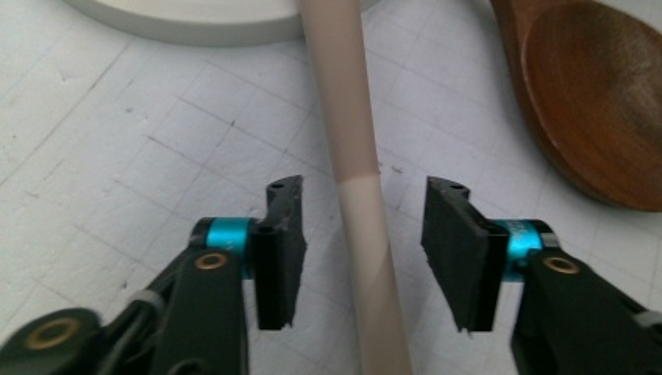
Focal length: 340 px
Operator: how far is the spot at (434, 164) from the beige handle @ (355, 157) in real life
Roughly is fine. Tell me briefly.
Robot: I get 5 cm.
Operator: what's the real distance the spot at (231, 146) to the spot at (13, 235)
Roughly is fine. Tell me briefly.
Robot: Estimated: 8 cm.
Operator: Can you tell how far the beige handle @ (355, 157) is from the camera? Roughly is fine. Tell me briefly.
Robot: I'd say 9 cm.
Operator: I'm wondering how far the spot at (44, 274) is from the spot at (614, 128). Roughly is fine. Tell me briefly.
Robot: 21 cm or so.
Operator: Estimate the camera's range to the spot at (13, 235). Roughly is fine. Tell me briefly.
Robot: It's 11 cm away.
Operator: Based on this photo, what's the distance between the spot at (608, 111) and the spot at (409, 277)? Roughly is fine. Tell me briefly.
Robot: Roughly 10 cm.
